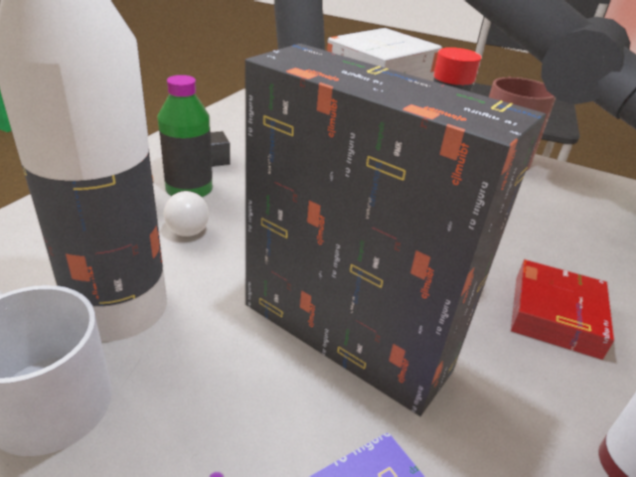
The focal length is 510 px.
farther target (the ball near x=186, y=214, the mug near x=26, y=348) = ball
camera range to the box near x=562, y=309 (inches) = 18.4
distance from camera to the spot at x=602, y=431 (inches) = 15.7
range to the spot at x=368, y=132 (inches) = 12.2
